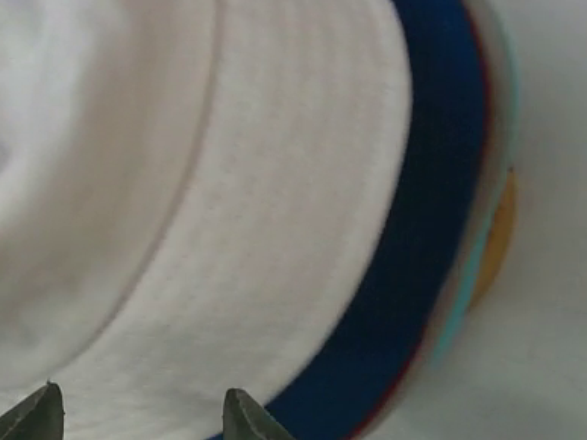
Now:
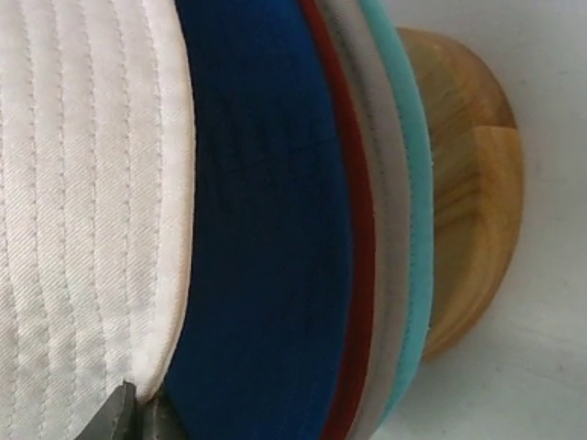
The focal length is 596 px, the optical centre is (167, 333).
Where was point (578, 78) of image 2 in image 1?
[580, 148]
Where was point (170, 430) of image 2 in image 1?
on the gripper
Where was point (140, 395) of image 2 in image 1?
on the gripper
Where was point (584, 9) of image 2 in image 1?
out of view
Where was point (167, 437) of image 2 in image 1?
on the gripper
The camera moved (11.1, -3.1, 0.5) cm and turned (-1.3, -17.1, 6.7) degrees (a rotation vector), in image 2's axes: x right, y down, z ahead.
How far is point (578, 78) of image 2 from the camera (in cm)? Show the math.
Same point in image 1: (580, 148)
Lens distortion: too large to triangulate
Depth ≈ 19.6 cm
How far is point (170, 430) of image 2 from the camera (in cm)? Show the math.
Same point in image 1: it moves with the camera, so can't triangulate
Depth ≈ 11.2 cm
